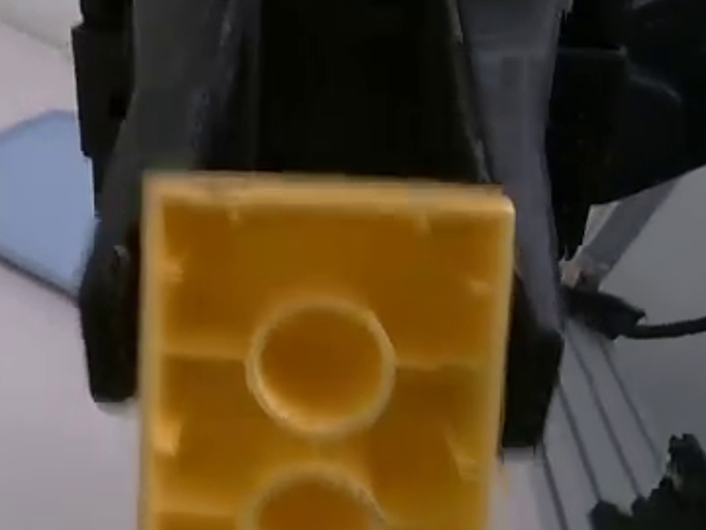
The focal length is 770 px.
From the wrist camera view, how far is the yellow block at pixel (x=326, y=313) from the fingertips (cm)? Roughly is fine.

4 cm

